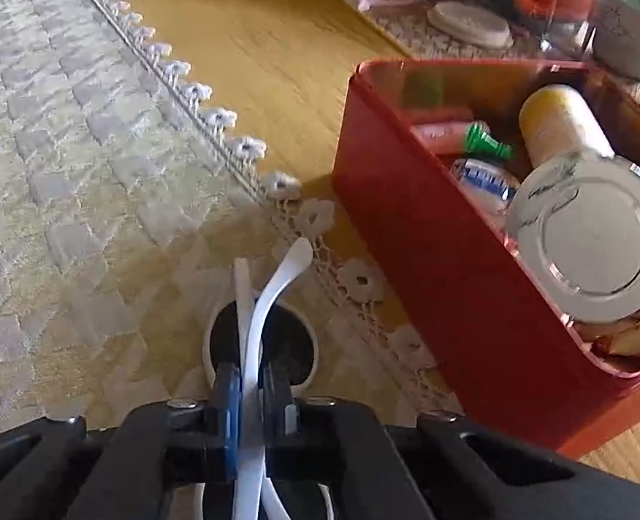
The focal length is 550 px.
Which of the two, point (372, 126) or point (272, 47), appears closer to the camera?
point (372, 126)

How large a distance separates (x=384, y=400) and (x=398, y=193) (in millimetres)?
80

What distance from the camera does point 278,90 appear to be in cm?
33.7

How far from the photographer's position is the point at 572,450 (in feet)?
0.549

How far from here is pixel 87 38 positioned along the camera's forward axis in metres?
0.364

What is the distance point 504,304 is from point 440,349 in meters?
0.044

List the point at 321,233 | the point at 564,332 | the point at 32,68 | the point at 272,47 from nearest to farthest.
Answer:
the point at 564,332 < the point at 321,233 < the point at 32,68 < the point at 272,47

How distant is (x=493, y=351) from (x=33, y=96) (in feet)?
0.995

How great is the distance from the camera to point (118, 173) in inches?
10.23

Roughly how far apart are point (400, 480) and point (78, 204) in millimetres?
218

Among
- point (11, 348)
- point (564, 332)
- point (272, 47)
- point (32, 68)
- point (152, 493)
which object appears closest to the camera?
point (152, 493)

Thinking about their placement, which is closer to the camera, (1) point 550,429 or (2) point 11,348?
(1) point 550,429

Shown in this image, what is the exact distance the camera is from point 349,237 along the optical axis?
0.815ft

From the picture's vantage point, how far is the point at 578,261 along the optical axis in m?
0.201

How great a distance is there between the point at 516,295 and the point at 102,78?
29.0 centimetres

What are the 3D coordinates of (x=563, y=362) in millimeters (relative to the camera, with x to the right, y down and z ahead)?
(70, 29, 145)

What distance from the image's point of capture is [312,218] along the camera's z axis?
0.253 meters

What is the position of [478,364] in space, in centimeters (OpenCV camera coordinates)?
(5.6, 3.6, 18.3)

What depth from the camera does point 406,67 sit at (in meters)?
0.252

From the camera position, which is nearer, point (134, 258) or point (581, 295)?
point (581, 295)

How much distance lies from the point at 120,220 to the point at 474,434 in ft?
0.641

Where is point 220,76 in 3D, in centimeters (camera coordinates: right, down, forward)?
(-6.4, -12.1, 34.1)

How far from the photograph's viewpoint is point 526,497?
0.065 m
